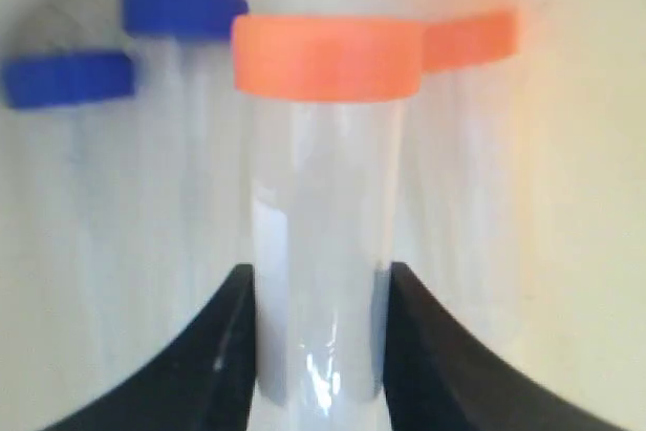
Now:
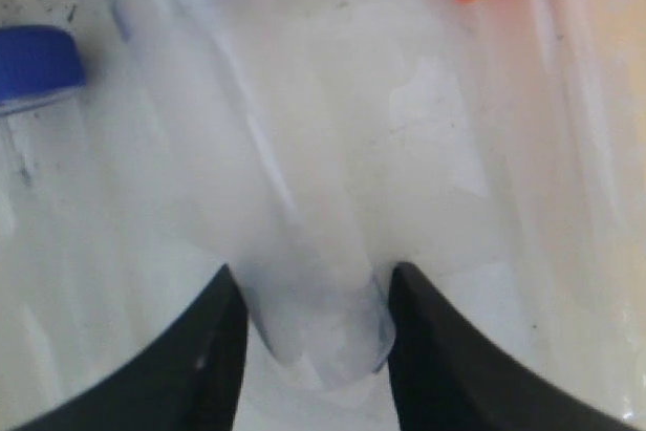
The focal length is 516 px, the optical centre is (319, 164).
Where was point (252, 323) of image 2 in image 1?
on the gripper
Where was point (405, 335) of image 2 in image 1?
on the gripper
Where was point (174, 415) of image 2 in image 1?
on the gripper
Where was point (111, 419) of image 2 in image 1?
on the gripper
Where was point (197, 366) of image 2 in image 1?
on the gripper
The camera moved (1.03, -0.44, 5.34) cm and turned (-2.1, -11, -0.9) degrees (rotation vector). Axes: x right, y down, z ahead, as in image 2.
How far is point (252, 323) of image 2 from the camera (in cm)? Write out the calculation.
In image 1: it moves with the camera, so can't triangulate
Depth by eye ≈ 9.0 cm
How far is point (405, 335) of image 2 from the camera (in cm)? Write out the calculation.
In image 1: it moves with the camera, so can't triangulate
Depth by eye ≈ 8.6 cm
